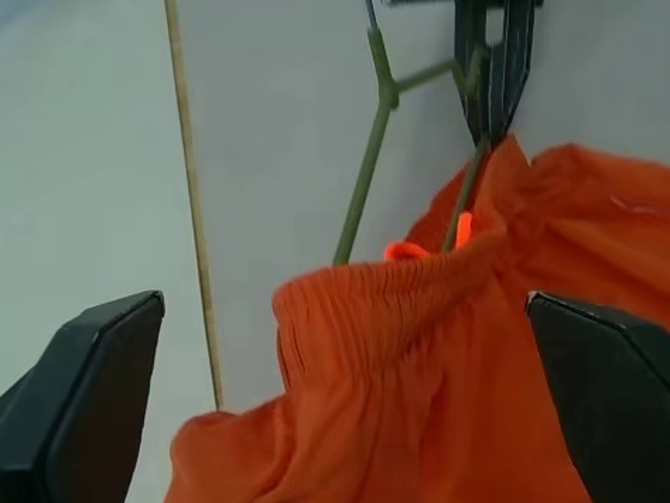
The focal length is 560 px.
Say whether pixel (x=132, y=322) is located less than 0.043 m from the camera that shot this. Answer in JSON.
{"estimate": false}

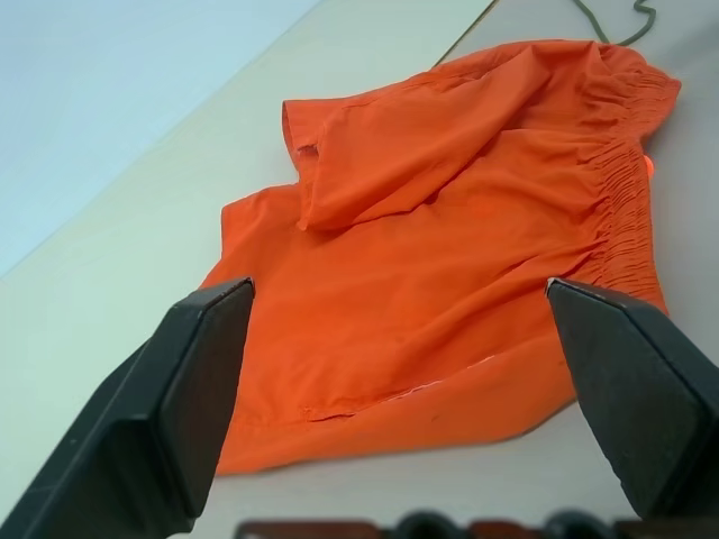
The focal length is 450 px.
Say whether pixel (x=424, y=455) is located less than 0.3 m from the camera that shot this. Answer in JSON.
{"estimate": true}

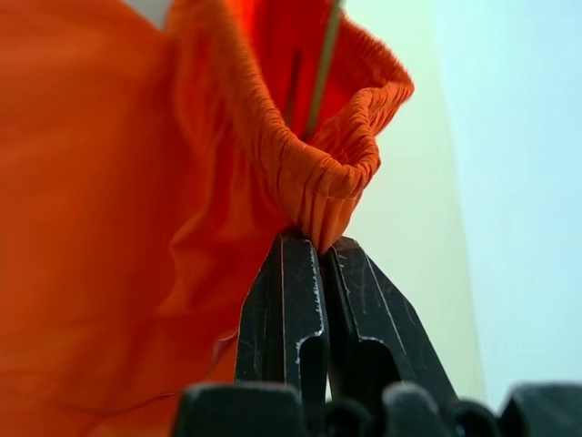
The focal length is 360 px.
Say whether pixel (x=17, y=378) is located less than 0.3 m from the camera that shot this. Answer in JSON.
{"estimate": true}

